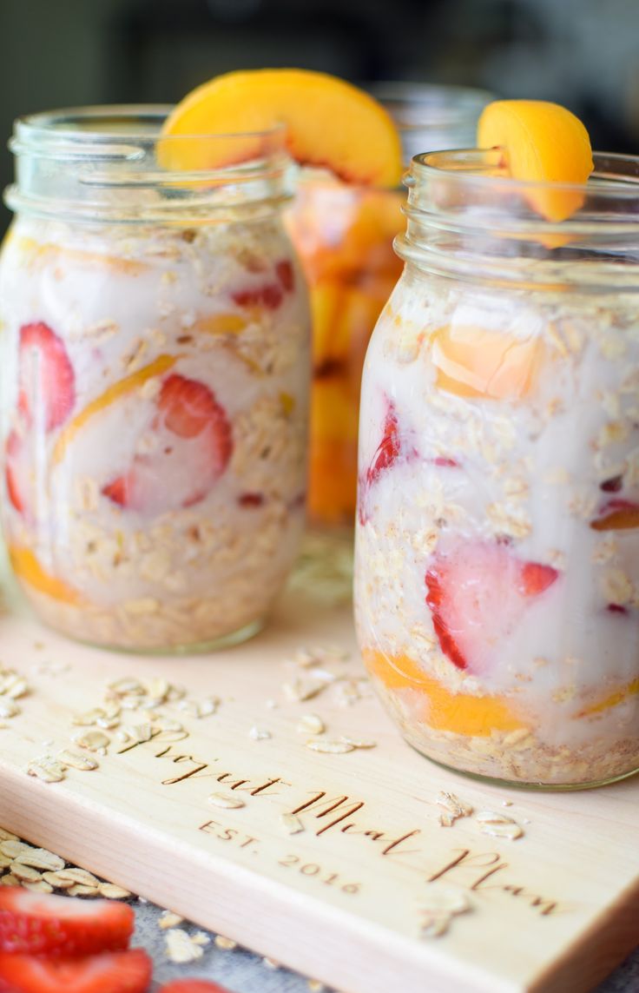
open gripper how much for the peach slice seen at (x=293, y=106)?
Around 2.2 cm.
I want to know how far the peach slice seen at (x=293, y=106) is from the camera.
Around 47.4 cm.
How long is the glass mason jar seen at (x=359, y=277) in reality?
Around 12.9 cm.
